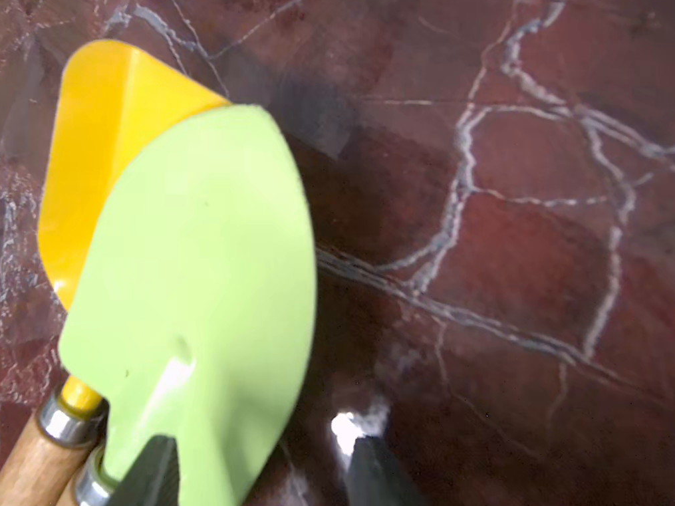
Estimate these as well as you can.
Pixel (x=323, y=188) appears at a camera distance of 119 mm.
The distance from the camera to pixel (x=95, y=400) minus the distance to pixel (x=534, y=138) comes out to 34 mm.
From the lens, pixel (x=478, y=439) is about 103 mm away.
Pixel (x=76, y=313) lies at roughly 119 mm from the camera.
